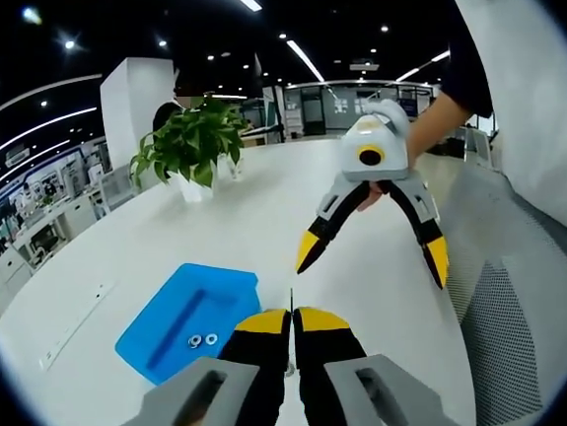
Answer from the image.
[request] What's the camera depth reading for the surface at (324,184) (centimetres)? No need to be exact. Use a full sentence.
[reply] Looking through the camera, the surface at (324,184) is about 63 cm away.
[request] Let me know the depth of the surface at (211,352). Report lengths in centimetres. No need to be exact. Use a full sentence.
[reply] Along the camera's viewing axis, the surface at (211,352) is 19 cm out.
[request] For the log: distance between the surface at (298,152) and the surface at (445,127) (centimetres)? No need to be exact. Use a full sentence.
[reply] Measured in 3D, the distance from the surface at (298,152) to the surface at (445,127) is 102 cm.
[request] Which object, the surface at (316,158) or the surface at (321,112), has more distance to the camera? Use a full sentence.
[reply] In terms of distance to the camera, between the surface at (316,158) and the surface at (321,112) the larger belongs to the surface at (321,112).
